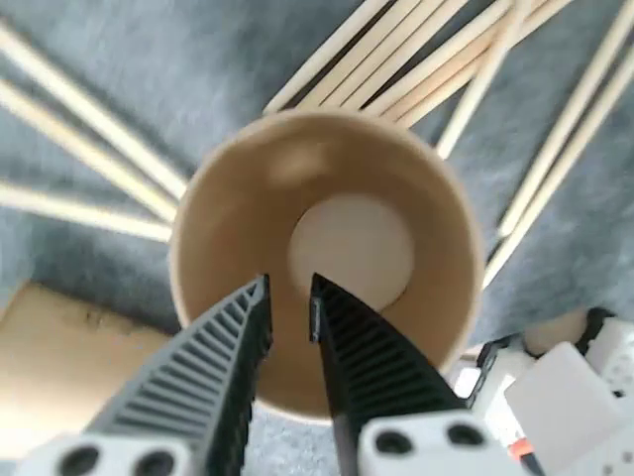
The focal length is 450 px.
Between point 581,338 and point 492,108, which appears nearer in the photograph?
point 492,108

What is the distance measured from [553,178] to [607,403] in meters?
0.091

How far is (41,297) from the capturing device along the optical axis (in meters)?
0.182

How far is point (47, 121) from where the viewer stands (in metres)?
0.163

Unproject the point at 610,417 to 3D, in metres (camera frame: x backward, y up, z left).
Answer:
(-0.168, -0.066, -0.111)

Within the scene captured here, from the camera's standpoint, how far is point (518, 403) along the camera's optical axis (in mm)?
208

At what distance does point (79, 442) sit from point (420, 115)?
0.478 feet

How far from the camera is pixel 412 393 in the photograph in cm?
8.7

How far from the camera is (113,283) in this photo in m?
0.208

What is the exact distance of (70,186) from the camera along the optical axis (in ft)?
0.602

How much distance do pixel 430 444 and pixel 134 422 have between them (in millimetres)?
52

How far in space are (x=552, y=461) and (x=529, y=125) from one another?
0.448 feet

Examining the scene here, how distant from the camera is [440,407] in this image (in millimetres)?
84

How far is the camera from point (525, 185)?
0.189 metres

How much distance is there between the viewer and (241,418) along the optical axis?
9.6cm

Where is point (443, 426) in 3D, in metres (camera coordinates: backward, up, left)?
(-0.075, -0.031, -0.021)

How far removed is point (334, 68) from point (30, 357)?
15.4 cm

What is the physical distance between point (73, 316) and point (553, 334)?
228 mm

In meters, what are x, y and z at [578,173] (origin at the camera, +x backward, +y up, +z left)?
(-0.189, 0.029, -0.110)

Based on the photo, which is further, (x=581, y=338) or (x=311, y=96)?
(x=581, y=338)

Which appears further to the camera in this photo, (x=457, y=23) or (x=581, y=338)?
(x=581, y=338)
